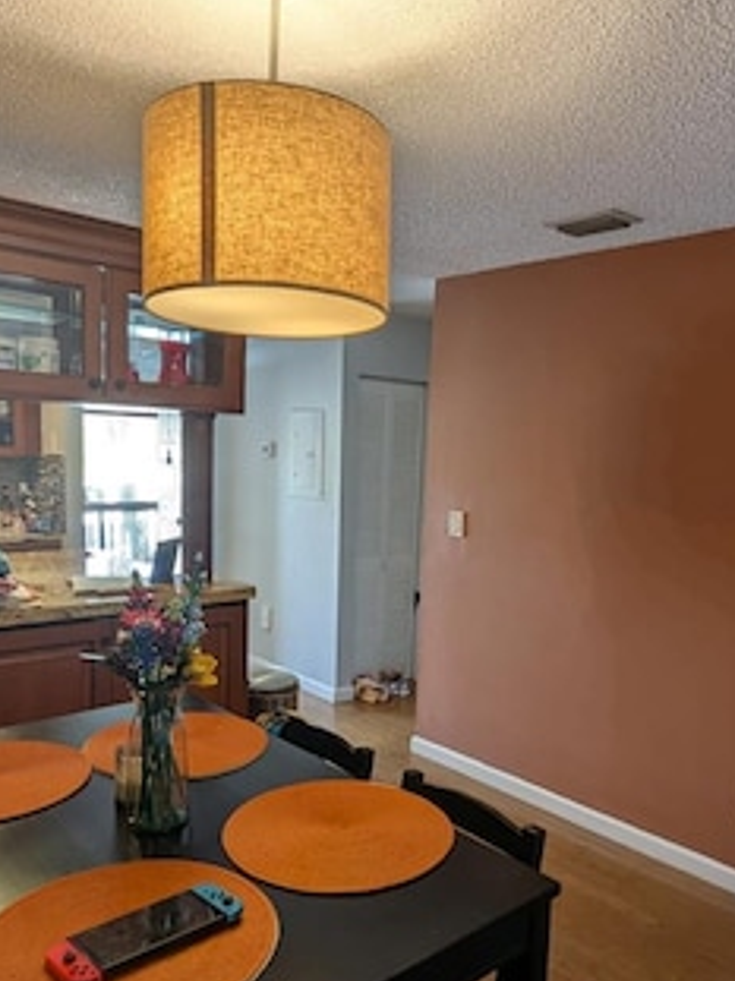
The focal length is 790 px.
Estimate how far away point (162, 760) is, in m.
1.404
